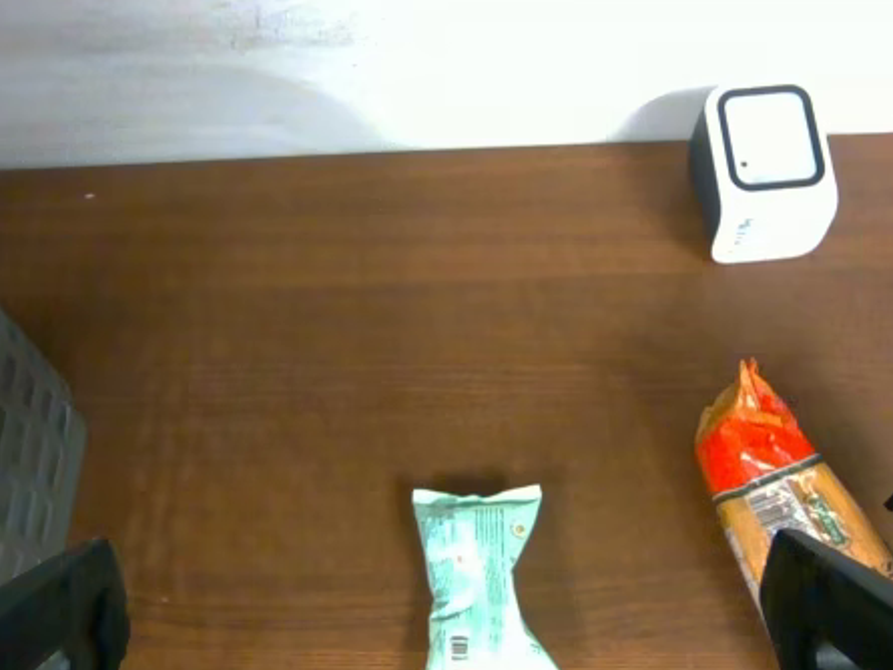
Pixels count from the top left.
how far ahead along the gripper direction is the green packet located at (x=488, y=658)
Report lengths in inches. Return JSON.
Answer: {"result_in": 7.5}
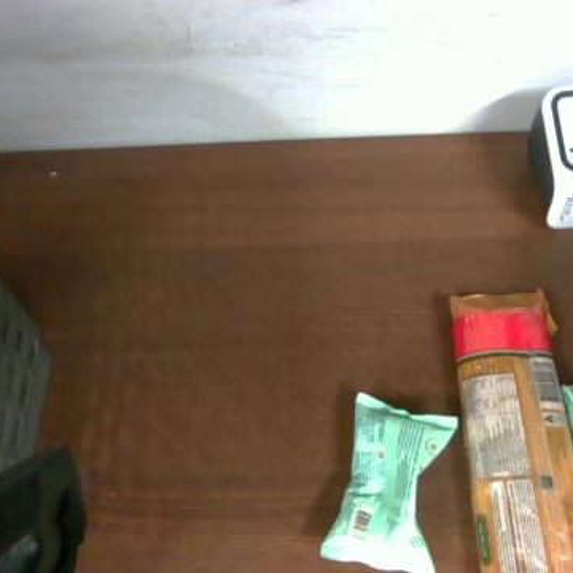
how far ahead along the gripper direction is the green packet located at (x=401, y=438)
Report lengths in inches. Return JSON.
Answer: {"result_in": 9.7}
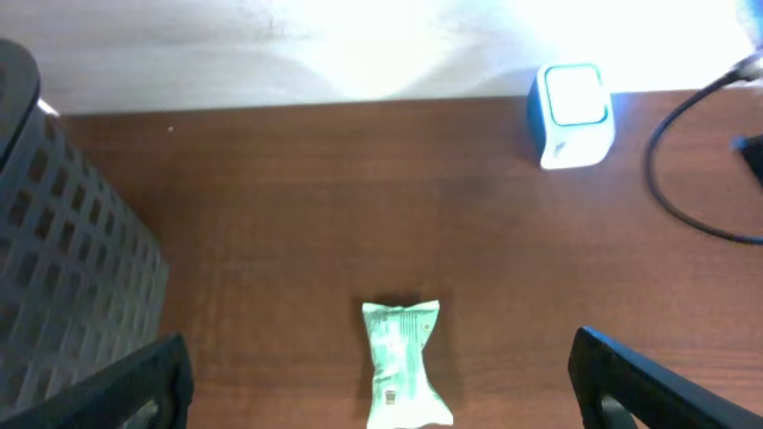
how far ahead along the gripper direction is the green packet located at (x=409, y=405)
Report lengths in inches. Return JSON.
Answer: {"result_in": 7.5}
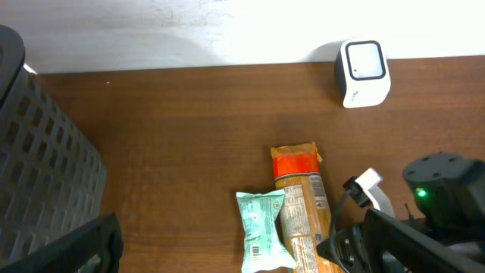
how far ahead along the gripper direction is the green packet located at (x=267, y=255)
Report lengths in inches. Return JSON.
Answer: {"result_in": 7.6}
